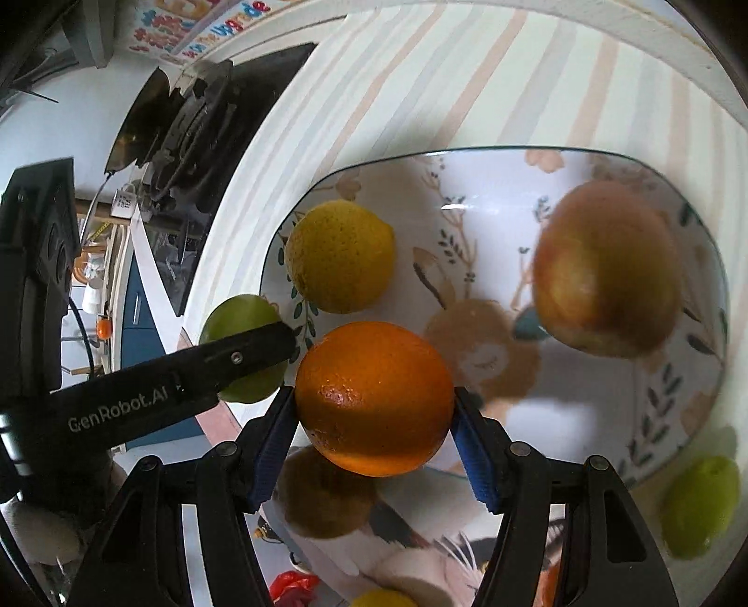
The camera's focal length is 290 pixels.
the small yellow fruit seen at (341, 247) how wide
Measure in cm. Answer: 5.3
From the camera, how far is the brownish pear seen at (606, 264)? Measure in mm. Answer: 61
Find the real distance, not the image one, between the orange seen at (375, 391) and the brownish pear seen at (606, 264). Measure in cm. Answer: 8.1
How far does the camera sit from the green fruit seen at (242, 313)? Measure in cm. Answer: 13.9
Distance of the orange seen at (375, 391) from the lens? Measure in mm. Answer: 90
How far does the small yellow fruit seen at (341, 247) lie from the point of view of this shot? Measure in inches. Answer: 4.9
